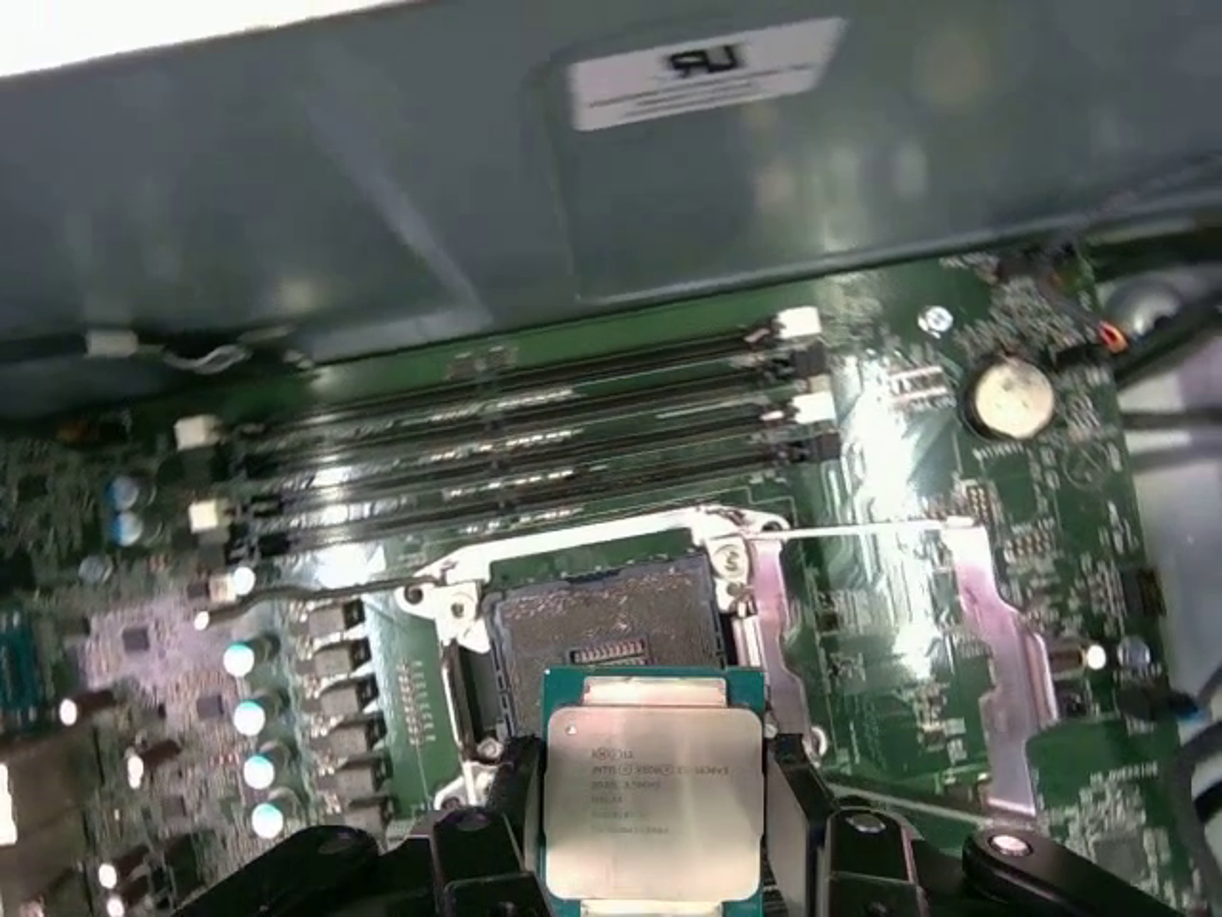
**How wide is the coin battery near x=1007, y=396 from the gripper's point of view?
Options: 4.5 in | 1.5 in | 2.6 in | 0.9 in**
0.9 in

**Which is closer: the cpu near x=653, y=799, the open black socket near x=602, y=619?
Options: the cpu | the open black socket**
the cpu

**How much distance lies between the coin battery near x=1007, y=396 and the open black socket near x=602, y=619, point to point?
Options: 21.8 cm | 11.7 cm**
11.7 cm

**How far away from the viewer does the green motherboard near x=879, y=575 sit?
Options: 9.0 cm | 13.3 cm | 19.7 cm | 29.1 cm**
19.7 cm

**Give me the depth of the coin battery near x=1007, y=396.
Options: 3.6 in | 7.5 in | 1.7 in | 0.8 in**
7.5 in

